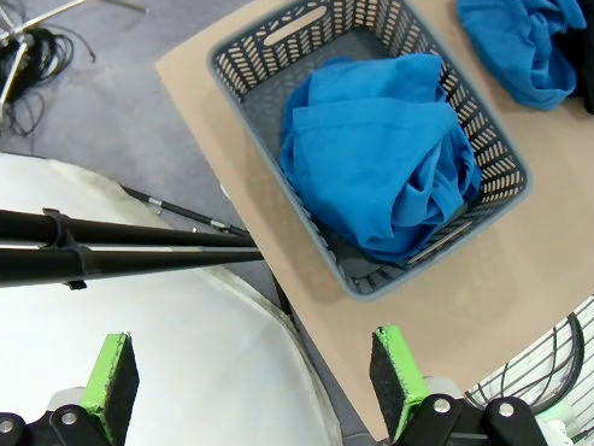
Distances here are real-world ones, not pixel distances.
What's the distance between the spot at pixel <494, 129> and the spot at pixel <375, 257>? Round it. roughly 0.19 m
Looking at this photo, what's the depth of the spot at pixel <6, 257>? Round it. roughly 0.23 m
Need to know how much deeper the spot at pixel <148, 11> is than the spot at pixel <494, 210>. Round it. roughly 1.11 m
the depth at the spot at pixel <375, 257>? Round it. roughly 0.49 m
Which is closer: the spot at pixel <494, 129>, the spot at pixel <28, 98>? the spot at pixel <494, 129>
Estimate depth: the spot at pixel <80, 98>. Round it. roughly 1.54 m
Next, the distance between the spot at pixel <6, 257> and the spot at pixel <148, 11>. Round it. roughly 1.61 m
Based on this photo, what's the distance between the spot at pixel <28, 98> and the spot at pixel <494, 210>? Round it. roughly 1.83 m
